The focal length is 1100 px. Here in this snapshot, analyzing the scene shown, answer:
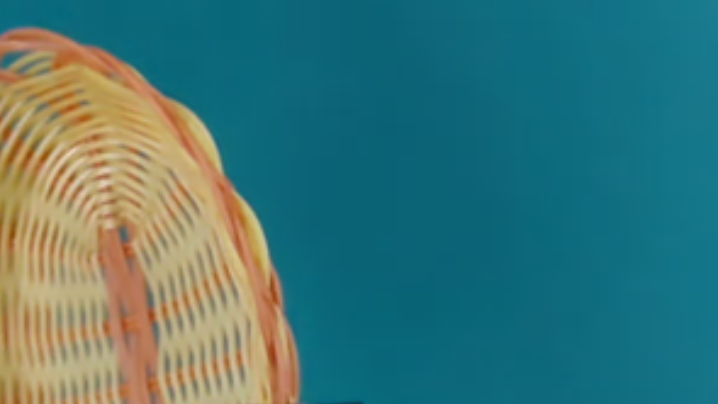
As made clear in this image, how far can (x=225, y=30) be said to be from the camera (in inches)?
20.39

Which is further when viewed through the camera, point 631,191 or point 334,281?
point 631,191

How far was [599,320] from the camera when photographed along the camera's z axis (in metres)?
0.559

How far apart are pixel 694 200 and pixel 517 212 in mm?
96

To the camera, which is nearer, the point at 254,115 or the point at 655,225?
the point at 254,115

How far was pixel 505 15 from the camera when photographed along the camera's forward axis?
55.4 cm

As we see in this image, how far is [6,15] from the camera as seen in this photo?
1.615 ft

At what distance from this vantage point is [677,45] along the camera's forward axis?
1.895 ft

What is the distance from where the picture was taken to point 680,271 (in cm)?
57.2

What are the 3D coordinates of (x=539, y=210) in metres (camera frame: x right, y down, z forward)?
(0.089, 0.004, 0.554)

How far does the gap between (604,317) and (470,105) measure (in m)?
0.125

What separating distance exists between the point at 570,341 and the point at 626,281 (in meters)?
0.043

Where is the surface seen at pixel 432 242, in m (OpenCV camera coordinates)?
(0.035, 0.019, 0.539)

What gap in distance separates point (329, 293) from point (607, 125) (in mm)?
167

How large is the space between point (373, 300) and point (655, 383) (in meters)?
0.151

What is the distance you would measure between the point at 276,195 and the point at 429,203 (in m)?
0.076

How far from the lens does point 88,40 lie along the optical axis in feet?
1.645

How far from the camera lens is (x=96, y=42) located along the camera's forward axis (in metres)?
0.502

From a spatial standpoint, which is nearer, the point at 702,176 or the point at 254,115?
the point at 254,115

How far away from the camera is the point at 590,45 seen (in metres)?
0.565

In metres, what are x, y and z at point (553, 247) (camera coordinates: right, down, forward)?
(0.096, 0.022, 0.555)
